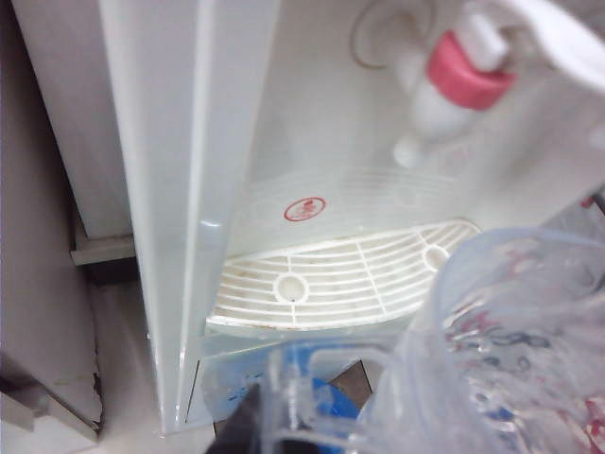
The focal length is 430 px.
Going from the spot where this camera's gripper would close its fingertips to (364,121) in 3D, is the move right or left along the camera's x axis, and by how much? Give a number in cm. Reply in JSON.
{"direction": "right", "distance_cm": 3.4}

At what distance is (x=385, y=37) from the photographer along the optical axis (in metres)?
0.157

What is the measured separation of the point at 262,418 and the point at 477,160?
22.4 cm

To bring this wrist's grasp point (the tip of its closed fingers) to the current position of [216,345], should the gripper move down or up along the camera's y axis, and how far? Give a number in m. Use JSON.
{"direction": "down", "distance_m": 0.042}

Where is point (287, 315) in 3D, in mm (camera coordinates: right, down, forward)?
(-15, 58, 285)

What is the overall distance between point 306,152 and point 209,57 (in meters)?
0.106

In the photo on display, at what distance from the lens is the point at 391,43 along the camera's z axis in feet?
0.520

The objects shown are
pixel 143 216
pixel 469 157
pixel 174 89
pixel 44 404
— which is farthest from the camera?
pixel 44 404

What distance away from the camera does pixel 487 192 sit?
1.010 feet

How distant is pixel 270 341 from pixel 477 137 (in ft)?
0.622

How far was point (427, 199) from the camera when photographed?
291 millimetres

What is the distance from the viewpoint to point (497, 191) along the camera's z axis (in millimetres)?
308

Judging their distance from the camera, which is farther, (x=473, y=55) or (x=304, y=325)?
(x=304, y=325)

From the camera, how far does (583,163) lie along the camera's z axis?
263mm

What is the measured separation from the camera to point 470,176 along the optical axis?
279 millimetres

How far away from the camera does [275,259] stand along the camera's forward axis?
0.968 ft

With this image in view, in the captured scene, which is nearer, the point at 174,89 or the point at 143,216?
the point at 174,89

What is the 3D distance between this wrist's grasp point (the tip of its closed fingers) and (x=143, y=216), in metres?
0.086

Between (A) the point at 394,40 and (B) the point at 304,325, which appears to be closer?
(A) the point at 394,40

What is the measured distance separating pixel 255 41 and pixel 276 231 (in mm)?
169

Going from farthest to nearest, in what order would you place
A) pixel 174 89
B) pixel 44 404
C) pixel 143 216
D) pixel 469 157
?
pixel 44 404, pixel 469 157, pixel 143 216, pixel 174 89

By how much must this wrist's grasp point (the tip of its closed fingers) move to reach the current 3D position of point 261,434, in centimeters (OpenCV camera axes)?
(0.0, -0.1, -1.8)

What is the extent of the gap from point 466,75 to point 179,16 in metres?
0.075

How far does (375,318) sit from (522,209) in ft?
0.434

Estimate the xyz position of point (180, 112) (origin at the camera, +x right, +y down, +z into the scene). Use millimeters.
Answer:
(-35, -31, 116)

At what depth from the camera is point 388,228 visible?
315 millimetres

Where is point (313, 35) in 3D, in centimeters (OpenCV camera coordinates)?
(0.1, -6.7, 15.0)
